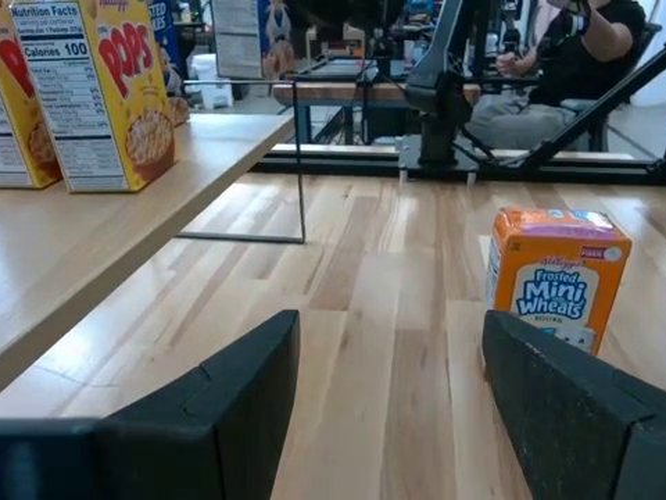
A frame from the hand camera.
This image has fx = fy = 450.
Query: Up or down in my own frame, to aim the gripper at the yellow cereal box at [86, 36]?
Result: up
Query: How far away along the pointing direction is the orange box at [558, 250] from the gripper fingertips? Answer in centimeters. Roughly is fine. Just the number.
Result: 16
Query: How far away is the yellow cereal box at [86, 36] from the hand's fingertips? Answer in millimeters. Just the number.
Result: 226
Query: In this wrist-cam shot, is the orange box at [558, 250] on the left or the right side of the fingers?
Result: right
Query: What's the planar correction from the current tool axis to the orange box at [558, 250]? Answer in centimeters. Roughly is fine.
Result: right 11, down 4
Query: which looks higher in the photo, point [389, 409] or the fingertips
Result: the fingertips
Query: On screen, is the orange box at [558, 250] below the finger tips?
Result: no
